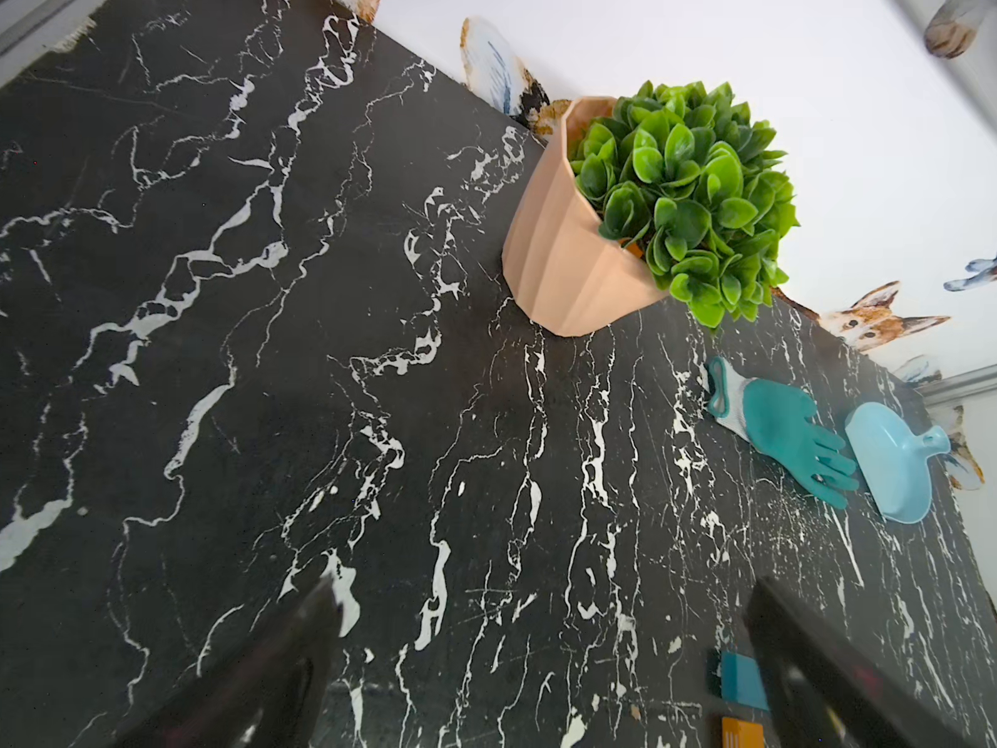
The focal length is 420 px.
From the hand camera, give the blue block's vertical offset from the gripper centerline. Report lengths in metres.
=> Down 0.253 m
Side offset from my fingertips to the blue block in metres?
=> Right 0.143 m
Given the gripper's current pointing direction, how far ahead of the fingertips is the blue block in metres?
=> 0.111 m
